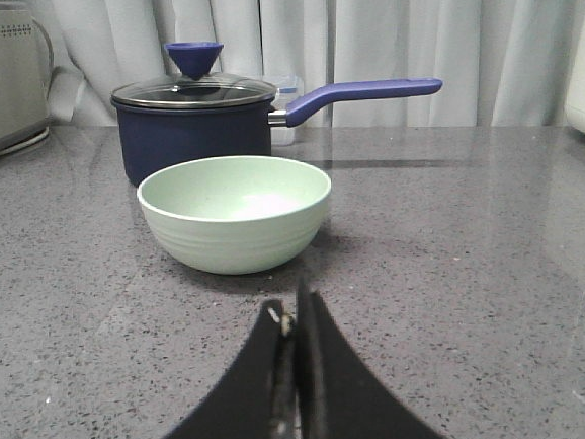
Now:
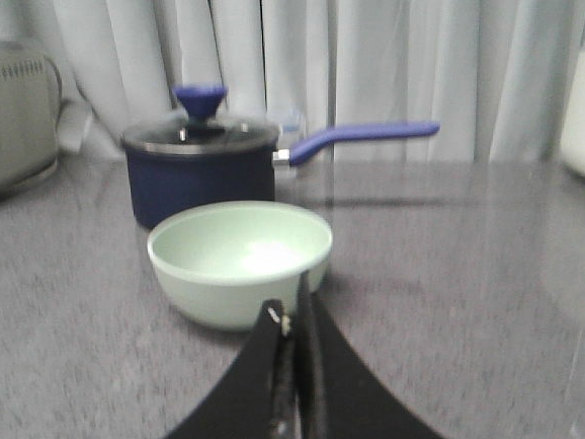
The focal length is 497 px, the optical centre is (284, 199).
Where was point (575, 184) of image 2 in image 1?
[580, 146]
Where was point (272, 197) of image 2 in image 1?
[268, 153]
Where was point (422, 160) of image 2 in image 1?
[423, 125]
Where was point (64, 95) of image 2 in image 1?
[55, 63]
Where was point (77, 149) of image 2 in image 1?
[69, 117]
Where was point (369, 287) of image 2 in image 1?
[369, 238]
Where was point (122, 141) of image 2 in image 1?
[113, 98]
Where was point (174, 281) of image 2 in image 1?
[165, 225]
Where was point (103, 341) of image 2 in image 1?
[91, 286]
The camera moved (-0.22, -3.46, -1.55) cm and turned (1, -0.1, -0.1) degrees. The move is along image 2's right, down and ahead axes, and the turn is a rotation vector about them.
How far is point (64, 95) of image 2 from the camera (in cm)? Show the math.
Match in image 1: (55, 63)
Lens distortion: small
Corrected for the turn = (55, 63) rotated by (-1, 0.1, 0.1) degrees = (57, 72)
Shift in y = 72 - 95 = -23 px
Pixels from centre = 72 - 199 = -127 px
Depth = (focal length · move down - pixels from centre · move ahead) / shift = (497 · (-3.46) - (-127) · (-1.55)) / (-23) = (-1719.62 - 196.85) / (-23) = -1916.47 / (-23) = 83.3 cm
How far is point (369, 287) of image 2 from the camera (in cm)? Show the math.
Match in image 1: (369, 238)
Lens distortion: small
Corrected for the turn = (369, 238) rotated by (-1, 0.1, 0.1) degrees = (370, 247)
Shift in y = 247 - 287 = -40 px
Pixels from centre = 247 - 199 = 48 px
Depth = (focal length · move down - pixels from centre · move ahead) / shift = (497 · (-3.46) - 48 · (-1.55)) / (-40) = (-1719.62 - (-74.4)) / (-40) = -1645.22 / (-40) = 41.1 cm
